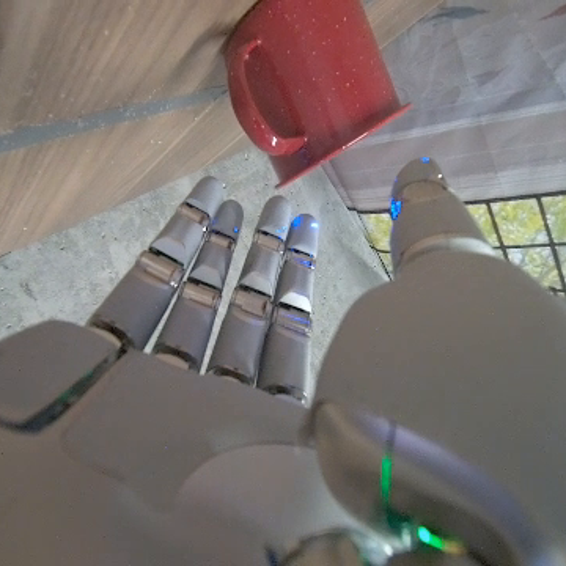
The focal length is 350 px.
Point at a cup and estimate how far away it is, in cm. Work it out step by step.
Location: (305, 82)
Endpoints: (235, 111), (374, 41)
Size in pixels = √((374 − 235)² + (111 − 41)²) = 156 px
Real size ≈ 7.5 cm
Distance from the camera = focal length × real size / size in pixels = 350 × 7.5 / 156 = 16.8 cm
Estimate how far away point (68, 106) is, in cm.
16.1
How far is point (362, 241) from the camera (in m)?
0.850
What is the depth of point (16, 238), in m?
0.307
